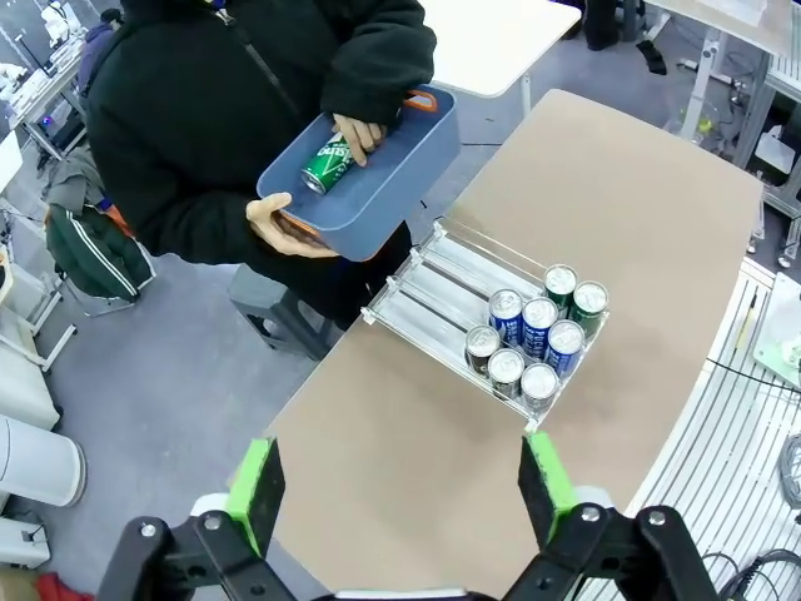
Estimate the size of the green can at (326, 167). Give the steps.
Physical size ~ 8.8 cm
Edges: (309, 187), (347, 144)
Apparent size = sqrt((347 - 309)**2 + (187 - 144)**2) = 57 px
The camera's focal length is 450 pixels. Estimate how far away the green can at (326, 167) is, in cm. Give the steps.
Depth = focal length * physical size / apparent size = 450 * 8.8 / 57 = 69.5 cm
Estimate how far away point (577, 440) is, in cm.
67.4
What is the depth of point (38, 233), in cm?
222.8
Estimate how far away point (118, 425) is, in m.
1.929
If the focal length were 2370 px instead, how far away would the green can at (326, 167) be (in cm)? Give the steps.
Depth = focal length * physical size / apparent size = 2370 * 8.8 / 57 = 365.9 cm
